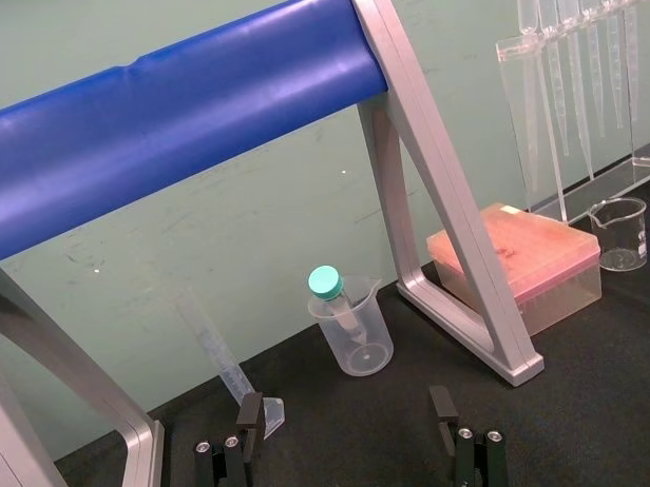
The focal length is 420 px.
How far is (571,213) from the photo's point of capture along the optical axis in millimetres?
319

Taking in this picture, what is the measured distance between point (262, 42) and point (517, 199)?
0.708 m

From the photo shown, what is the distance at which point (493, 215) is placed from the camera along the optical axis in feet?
1.203

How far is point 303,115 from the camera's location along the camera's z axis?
0.236m

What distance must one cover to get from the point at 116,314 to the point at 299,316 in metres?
0.293

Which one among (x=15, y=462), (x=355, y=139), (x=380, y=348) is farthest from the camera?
(x=355, y=139)

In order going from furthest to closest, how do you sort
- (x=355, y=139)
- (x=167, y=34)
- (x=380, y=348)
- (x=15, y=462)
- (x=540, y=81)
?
(x=355, y=139) → (x=167, y=34) → (x=380, y=348) → (x=540, y=81) → (x=15, y=462)

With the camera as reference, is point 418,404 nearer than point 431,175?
No

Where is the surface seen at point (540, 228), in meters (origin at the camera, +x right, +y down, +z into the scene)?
(0.166, -0.012, 0.319)

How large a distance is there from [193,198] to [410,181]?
13.74 inches

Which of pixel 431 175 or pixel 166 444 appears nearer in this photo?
pixel 431 175

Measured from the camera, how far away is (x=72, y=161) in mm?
219

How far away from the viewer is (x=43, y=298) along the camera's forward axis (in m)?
0.611

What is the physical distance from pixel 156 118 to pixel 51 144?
55 mm

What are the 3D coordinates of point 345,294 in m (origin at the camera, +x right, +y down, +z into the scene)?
(0.017, 0.041, 0.339)

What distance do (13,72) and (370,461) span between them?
0.598 m

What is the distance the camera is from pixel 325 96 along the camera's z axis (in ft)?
0.776

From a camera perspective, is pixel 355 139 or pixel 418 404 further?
pixel 355 139

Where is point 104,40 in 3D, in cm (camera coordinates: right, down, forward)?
(-27.9, -25.8, 53.2)

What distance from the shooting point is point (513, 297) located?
266 mm

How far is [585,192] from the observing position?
1.098ft

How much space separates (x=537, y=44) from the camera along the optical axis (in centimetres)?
26.6

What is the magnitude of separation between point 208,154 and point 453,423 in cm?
17.6
